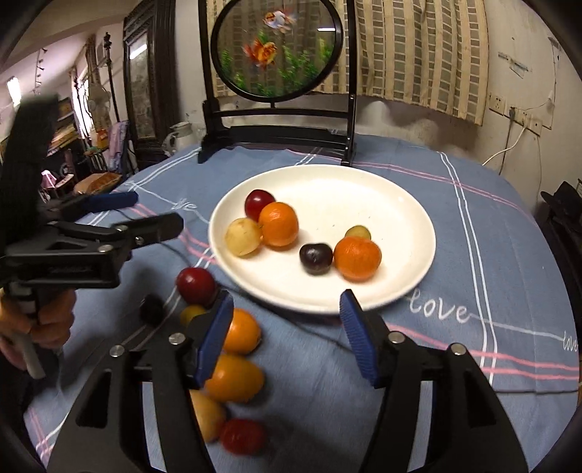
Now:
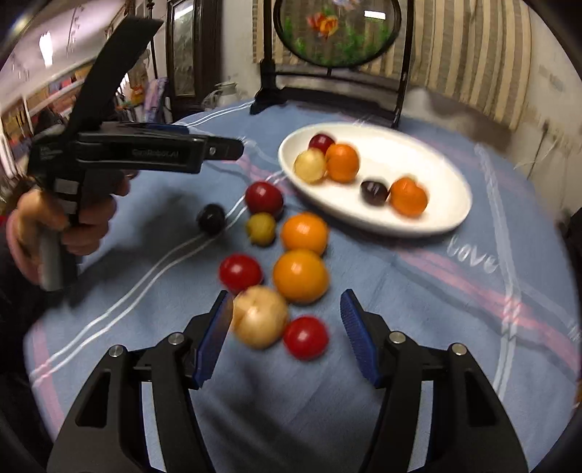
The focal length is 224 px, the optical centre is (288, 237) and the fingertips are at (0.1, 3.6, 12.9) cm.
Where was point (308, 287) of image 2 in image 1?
[236, 391]
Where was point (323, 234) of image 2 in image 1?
[252, 329]
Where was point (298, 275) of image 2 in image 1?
[222, 380]
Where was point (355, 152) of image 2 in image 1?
[292, 211]
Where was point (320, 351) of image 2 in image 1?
[256, 450]
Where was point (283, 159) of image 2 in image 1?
[212, 235]
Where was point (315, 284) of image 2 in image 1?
[242, 388]
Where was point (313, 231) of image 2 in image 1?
[240, 329]
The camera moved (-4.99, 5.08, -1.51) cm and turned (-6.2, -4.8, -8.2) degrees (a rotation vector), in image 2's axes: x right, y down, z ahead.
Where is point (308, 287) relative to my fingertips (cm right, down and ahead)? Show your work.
Match in image 1: (236, 391)
Lens distortion: too large to triangulate
Depth by eye ≈ 14.3 cm
Right of the camera = (x − centre x) × depth / focal length = (308 − 288) × 14.3 / 224 = 1.3 cm
Down from the camera = (y − centre y) × depth / focal length = (287 − 237) × 14.3 / 224 = 3.2 cm
Offset = (right, down, depth) − fingertips = (1.3, 3.2, 14.3) − (0.1, 3.6, 12.9) = (1.2, -0.4, 1.4) cm
Would closing now pinch that exact spot? maybe
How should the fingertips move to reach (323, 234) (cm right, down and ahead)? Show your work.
Match in image 1: (252, 329)
Lens distortion: too large to triangulate
Depth by eye ≈ 17.4 cm
Right of the camera = (x − centre x) × depth / focal length = (323 − 288) × 17.4 / 224 = 2.7 cm
Down from the camera = (y − centre y) × depth / focal length = (234 − 237) × 17.4 / 224 = -0.2 cm
Offset = (right, down, depth) − fingertips = (2.7, -0.2, 17.4) − (0.1, 3.6, 12.9) = (2.6, -3.8, 4.5) cm
Would closing now pinch that exact spot? no
